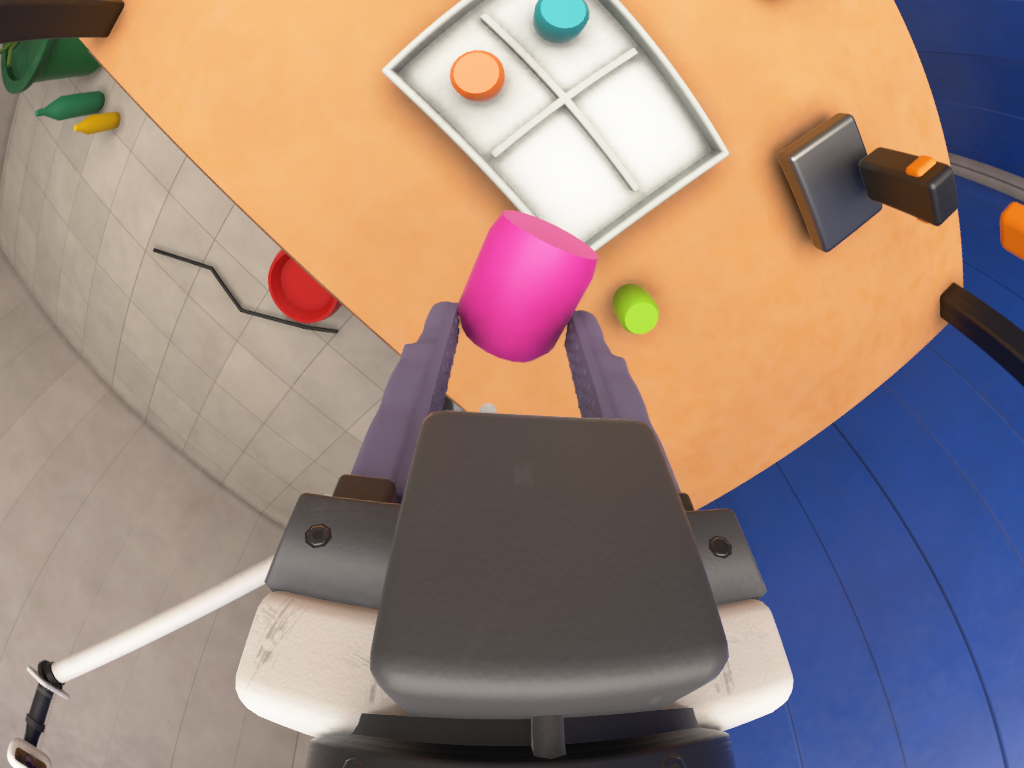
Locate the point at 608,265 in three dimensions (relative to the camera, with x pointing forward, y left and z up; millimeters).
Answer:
(408, -103, 127)

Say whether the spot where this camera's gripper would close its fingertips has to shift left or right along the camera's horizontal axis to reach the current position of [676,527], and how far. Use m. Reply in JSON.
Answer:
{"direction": "right", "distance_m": 0.017}

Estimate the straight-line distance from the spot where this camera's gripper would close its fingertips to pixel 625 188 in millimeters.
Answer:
264

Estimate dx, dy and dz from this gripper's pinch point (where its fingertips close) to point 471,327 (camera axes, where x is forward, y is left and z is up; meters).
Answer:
(-0.017, 0.016, -0.004)

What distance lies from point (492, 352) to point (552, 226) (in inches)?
2.28

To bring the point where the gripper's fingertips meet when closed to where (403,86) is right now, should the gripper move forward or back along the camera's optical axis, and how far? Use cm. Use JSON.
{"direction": "forward", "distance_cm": 10.0}

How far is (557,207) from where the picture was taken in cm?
35.7

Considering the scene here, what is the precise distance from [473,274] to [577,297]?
0.040 metres

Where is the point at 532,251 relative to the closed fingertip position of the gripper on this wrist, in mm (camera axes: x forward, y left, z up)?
(-39, -6, 19)

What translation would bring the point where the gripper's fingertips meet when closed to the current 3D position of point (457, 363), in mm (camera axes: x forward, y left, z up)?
(311, 66, -1)

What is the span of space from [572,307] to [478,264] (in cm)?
3.9

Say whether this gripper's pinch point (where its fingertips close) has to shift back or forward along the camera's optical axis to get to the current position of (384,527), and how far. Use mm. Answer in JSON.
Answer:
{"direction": "back", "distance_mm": 108}

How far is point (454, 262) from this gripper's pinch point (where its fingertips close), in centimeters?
26.8

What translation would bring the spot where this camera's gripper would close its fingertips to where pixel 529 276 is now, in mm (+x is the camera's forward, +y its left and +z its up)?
(-35, -5, 11)

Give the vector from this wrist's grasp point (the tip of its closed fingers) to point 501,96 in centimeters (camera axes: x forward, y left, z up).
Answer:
(12.8, 1.0, 23.3)

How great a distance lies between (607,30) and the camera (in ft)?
0.833

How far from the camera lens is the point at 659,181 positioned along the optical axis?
0.338 meters

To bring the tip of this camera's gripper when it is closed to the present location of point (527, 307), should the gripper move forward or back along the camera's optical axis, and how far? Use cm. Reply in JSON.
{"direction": "back", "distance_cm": 2.9}

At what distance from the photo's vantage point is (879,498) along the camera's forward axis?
627 mm

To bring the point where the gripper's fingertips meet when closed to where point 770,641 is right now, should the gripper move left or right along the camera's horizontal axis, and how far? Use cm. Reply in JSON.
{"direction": "right", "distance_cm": 3.8}
